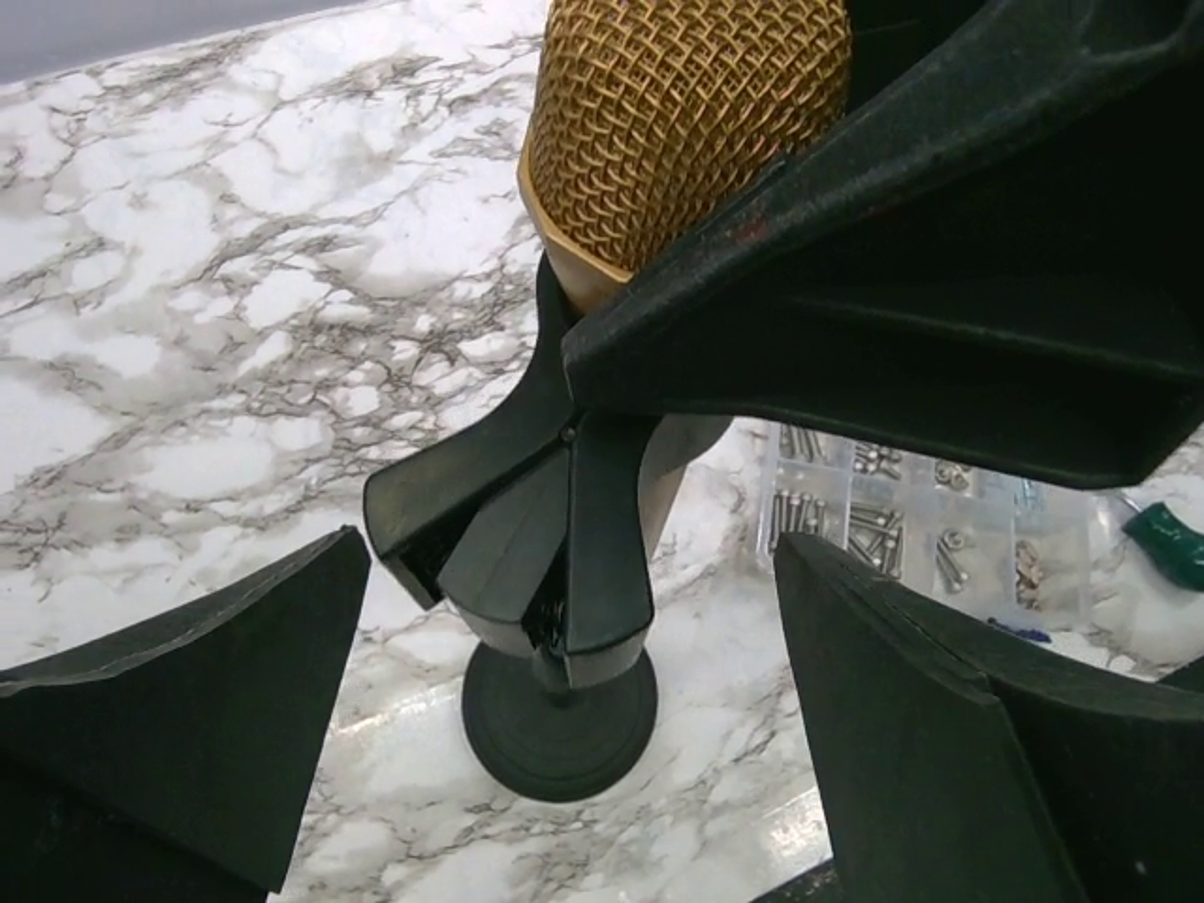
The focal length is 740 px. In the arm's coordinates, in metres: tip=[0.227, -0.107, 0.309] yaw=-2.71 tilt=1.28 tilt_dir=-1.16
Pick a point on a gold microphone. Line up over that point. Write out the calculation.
Gold microphone: at (666, 98)
Where the gripper would land: (575, 553)
Gap right in the image ≈ 0.007 m
Gap up in the image ≈ 0.037 m
Image right, in the arm's axes = (cos(yaw), sin(yaw)) = (cos(-2.71), sin(-2.71)) = (-0.908, -0.418)
Image up, in the arm's axes = (-sin(yaw), cos(yaw)) = (0.418, -0.908)
Move = gap right × image right + gap up × image up = 0.007 × (-0.908, -0.418) + 0.037 × (0.418, -0.908) = (0.009, -0.037) m
Target = tip + move = (0.227, -0.107) + (0.009, -0.037) = (0.236, -0.144) m
Distance to move = √(0.009² + (-0.037)²) = 0.038 m
Lined up before the move (within 0.02 m)? 0.038 ≥ 0.02, so no
